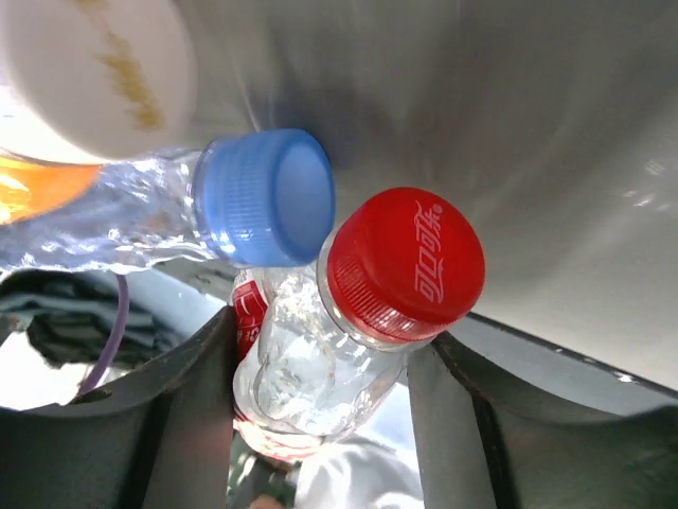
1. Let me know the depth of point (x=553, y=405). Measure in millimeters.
approximately 65 millimeters
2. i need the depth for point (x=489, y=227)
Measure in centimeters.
approximately 9.8 centimeters
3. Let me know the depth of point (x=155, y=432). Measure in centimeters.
approximately 6.3 centimeters
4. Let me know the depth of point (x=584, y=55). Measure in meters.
approximately 0.057 meters
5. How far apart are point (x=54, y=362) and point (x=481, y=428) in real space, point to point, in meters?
approximately 0.635 meters
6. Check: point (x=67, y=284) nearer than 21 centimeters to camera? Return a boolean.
false
